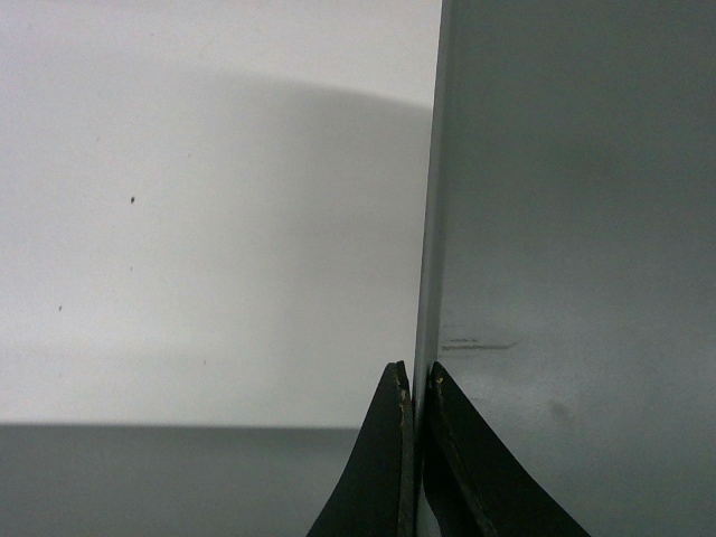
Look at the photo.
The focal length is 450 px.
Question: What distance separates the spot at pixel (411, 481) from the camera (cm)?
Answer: 6.8

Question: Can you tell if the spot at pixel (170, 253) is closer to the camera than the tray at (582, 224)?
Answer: no

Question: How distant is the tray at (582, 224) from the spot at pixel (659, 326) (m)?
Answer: 0.034

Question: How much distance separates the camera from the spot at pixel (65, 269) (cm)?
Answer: 22.4

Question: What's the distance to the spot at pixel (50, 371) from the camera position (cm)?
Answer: 21.5

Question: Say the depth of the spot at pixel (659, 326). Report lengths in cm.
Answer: 12.0

